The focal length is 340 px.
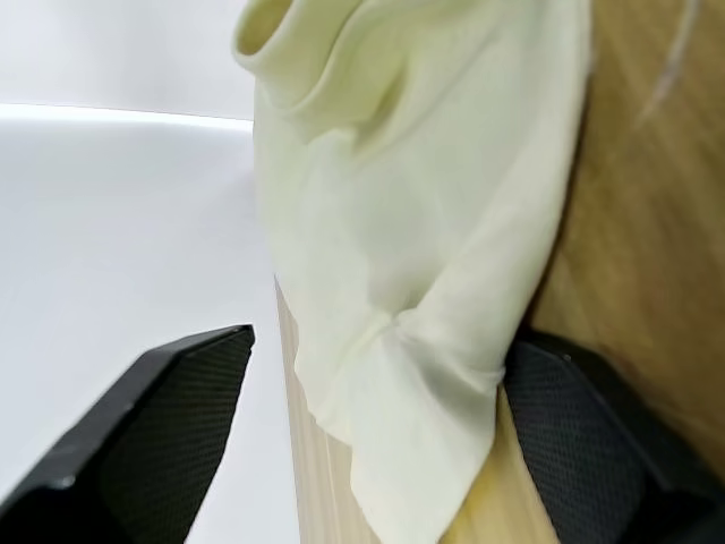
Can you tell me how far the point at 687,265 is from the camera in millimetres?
65

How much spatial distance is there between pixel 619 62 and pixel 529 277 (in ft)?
0.161

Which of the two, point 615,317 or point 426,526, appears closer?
point 615,317

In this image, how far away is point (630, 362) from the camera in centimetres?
6.6

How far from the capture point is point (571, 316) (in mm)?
77

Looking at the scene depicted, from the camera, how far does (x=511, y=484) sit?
9.0 centimetres

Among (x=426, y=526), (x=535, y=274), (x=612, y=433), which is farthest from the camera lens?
(x=426, y=526)

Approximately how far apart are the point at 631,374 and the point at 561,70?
0.202ft

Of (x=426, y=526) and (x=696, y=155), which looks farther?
(x=426, y=526)

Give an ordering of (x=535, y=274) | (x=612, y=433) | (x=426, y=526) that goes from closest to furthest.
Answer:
(x=612, y=433)
(x=535, y=274)
(x=426, y=526)

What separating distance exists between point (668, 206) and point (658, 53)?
0.030 m

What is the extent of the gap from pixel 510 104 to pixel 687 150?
0.035 metres

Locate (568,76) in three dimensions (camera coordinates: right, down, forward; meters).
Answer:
(0.039, -0.043, 0.068)

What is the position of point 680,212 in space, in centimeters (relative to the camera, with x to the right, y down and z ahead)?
(5.9, -1.5, 6.5)

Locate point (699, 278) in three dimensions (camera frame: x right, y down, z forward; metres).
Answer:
(0.061, -0.003, 0.063)

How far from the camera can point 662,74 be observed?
0.218 ft

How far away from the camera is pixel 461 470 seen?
9.1 centimetres

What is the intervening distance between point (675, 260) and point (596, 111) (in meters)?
0.034

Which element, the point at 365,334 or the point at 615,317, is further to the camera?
the point at 365,334

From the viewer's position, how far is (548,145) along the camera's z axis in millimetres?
71

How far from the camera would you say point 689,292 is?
65 millimetres

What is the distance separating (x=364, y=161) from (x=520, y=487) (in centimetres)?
10.7

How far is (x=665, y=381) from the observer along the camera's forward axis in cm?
6.1
